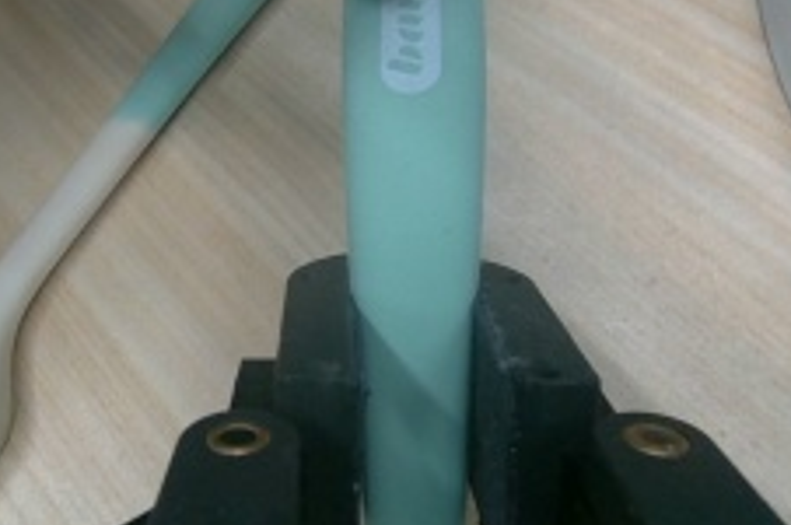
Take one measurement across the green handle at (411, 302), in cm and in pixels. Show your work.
True size ≈ 1.3 cm
Opposite edges: (355, 302), (474, 302)
Size in the image = 474 - 355 = 119 px
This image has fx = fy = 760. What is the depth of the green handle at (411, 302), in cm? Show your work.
Depth = focal length · true size / size in the image = 760 · 1.3 / 119 = 8.3 cm
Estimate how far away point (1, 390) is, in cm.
12.3
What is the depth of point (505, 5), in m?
0.14
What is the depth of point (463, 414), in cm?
8.3
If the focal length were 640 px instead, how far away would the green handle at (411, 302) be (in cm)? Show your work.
Depth = focal length · true size / size in the image = 640 · 1.3 / 119 = 7.0 cm
